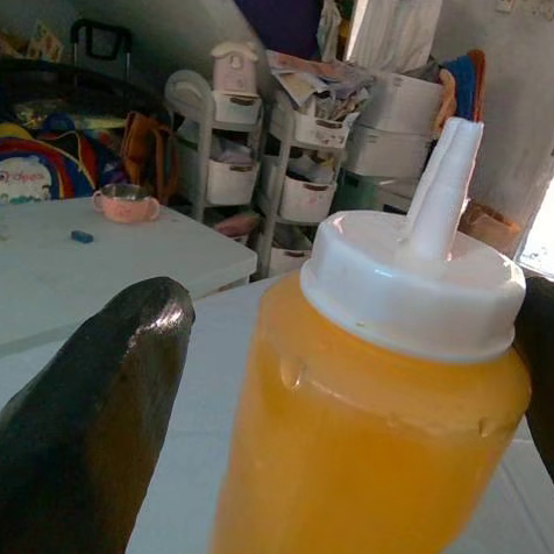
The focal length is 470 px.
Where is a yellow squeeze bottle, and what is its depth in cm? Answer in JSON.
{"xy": [385, 390], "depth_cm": 6.6}
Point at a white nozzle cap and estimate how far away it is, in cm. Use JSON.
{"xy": [425, 291], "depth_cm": 6.4}
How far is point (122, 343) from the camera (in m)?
0.068
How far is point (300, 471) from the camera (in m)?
0.078
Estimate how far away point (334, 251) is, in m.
0.071
